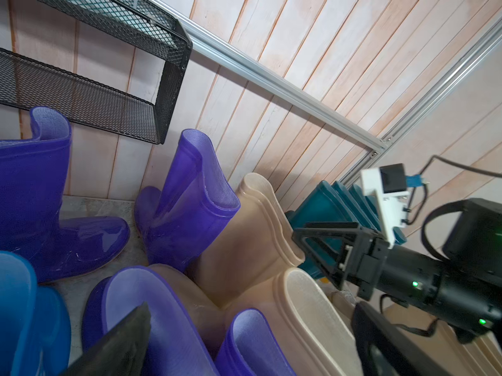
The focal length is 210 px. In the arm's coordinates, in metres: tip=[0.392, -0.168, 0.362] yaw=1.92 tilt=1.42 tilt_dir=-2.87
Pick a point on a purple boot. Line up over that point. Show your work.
Purple boot: pixel (182, 217)
Going straight down, the gripper lands at: (195, 363)
Error right in the picture: about -0.034 m
Error up in the picture: about 0.171 m
Picture right, in the arm's axes = (cos(yaw), sin(yaw)) = (cos(1.92), sin(1.92)) = (-0.342, 0.940)
Picture up, in the arm's axes = (-sin(yaw), cos(yaw)) = (-0.940, -0.342)
Move = error right * picture right + error up * picture up = -0.034 * (-0.342, 0.940) + 0.171 * (-0.940, -0.342) = (-0.149, -0.090) m
Goal = tip + move = (0.392, -0.168) + (-0.149, -0.090) = (0.243, -0.258) m
Distance to move = sqrt((-0.149)^2 + (-0.090)^2) = 0.174 m
Lined up already (within 0.02 m)? 0.174 >= 0.02, so no
